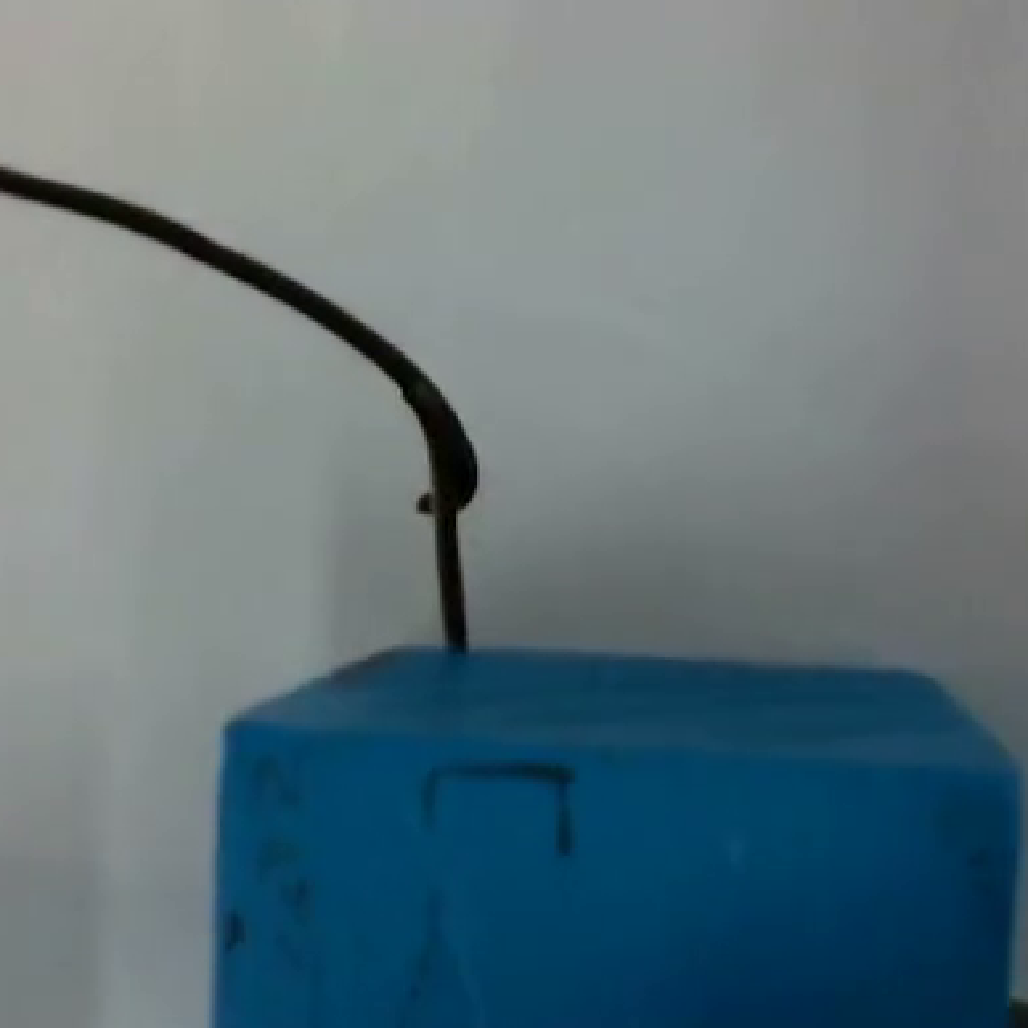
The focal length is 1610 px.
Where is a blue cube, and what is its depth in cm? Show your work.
Location: (613, 957)
Opposite edges: (216, 958), (1008, 975)
Span in pixels = sqrt((1008 - 216)^2 + (975 - 958)^2) = 792 px
True span ≈ 5.0 cm
Distance from the camera = focal length * true span / span in pixels = 1610 * 5.0 / 792 = 10.2 cm
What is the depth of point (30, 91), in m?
0.154
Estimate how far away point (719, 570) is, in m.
0.146
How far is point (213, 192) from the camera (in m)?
0.152
